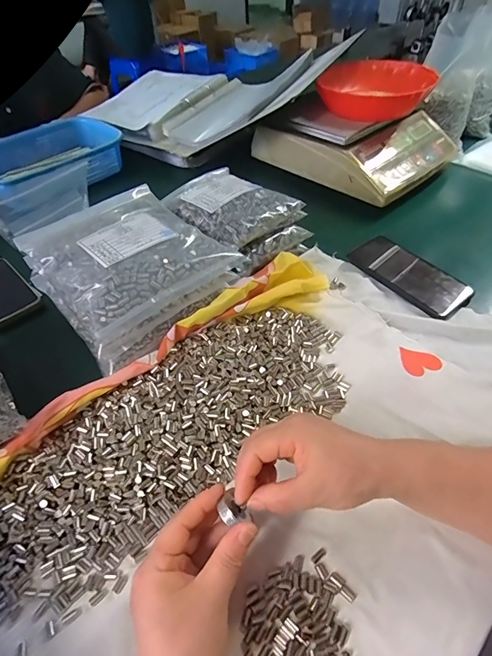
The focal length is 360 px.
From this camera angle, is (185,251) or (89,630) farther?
(185,251)

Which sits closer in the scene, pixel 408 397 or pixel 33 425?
pixel 33 425

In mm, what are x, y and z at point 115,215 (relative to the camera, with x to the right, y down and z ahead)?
(-167, -144, 465)

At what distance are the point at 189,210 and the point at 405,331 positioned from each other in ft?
1.07

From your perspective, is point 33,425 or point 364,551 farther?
point 33,425

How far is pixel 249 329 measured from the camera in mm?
451

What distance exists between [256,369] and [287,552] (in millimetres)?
177

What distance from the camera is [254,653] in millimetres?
257

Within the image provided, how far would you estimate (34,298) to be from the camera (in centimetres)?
51.6

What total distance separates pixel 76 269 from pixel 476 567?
0.46 metres

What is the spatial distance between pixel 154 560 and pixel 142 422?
14.3cm

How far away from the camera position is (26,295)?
51.8cm

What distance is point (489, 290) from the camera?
501 millimetres

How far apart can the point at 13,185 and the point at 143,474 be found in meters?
0.62

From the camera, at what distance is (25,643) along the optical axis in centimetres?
26.8

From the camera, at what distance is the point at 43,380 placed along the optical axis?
1.586 ft

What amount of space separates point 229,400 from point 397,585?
20.7cm

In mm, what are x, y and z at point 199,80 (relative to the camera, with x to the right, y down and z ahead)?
(-118, -628, 921)

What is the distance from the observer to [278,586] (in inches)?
11.15

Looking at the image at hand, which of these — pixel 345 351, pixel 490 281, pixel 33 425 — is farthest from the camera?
pixel 490 281

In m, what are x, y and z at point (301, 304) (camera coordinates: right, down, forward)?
(0.074, -0.032, 0.490)

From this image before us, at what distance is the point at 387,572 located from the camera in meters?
0.28

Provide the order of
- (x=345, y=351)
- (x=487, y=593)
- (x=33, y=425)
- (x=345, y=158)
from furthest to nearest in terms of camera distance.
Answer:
(x=345, y=158) → (x=345, y=351) → (x=33, y=425) → (x=487, y=593)
